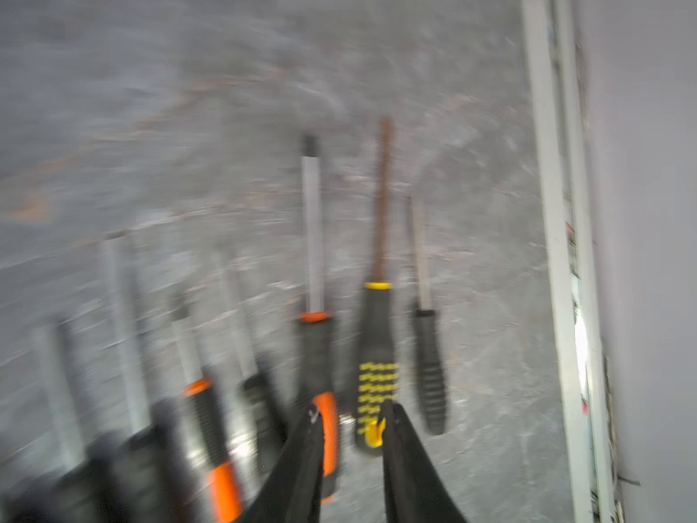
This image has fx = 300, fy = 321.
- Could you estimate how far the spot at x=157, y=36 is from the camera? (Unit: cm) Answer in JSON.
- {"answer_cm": 16.1}
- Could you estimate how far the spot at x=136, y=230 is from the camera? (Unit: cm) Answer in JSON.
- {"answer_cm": 16.6}
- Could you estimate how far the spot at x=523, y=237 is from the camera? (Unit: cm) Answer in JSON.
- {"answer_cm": 21.3}
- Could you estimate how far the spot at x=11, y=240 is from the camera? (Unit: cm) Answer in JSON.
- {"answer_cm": 15.6}
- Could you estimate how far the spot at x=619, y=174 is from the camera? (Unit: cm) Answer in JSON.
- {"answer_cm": 25.6}
